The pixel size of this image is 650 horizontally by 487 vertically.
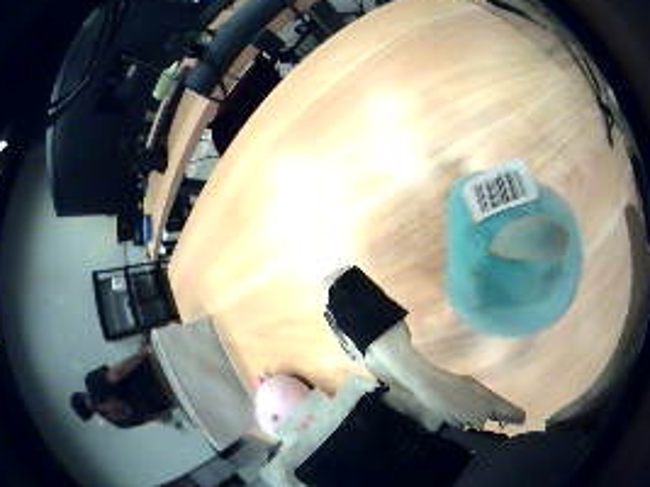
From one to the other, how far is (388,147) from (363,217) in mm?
82

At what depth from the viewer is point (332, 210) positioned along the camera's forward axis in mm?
220

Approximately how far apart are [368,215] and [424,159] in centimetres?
8.3

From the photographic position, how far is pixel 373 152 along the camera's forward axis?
18.8 cm

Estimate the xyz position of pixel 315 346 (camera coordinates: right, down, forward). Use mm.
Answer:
(-13, 154, 249)

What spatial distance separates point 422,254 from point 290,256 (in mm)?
171

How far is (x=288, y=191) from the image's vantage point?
253 mm

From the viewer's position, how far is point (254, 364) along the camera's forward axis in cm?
34.0

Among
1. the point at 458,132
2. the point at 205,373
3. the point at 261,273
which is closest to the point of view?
the point at 458,132

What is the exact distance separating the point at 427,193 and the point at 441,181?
0.063 feet

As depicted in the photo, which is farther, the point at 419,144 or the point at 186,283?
the point at 186,283

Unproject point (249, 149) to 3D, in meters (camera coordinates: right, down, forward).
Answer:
(-0.133, -0.170, 0.293)

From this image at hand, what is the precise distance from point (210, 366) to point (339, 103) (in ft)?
1.914

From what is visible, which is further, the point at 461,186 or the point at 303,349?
the point at 303,349

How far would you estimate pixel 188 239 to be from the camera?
18.33 inches

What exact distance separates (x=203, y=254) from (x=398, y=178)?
46.5 cm

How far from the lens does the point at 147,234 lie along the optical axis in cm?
52.9

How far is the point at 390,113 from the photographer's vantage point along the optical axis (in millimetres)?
173

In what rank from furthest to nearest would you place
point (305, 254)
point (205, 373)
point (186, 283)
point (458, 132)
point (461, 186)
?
1. point (186, 283)
2. point (205, 373)
3. point (305, 254)
4. point (458, 132)
5. point (461, 186)

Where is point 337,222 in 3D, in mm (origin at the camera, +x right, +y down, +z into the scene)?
(15, -25, 218)

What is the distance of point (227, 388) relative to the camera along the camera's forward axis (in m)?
0.336

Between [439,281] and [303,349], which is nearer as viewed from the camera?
[439,281]

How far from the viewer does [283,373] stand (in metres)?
0.293
